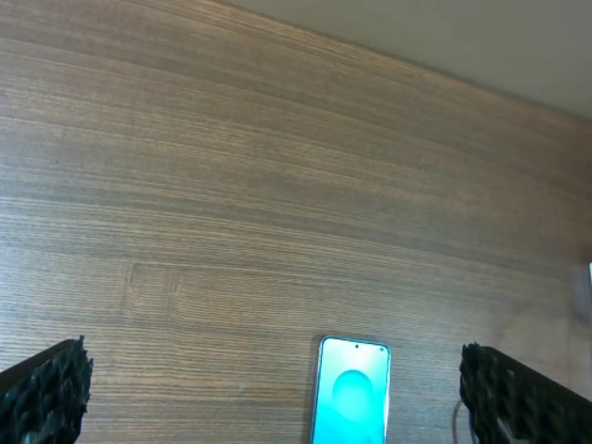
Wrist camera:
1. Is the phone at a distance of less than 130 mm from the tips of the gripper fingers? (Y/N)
N
